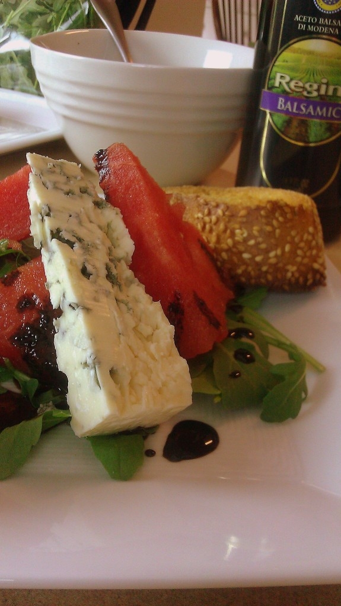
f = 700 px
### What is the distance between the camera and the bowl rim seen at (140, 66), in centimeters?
37.5 centimeters

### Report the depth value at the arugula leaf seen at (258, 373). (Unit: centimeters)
28.9 centimeters

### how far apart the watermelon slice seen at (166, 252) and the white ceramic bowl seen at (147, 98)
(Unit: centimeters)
13.9 centimeters

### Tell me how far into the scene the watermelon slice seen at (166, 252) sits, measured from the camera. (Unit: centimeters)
28.6 centimeters

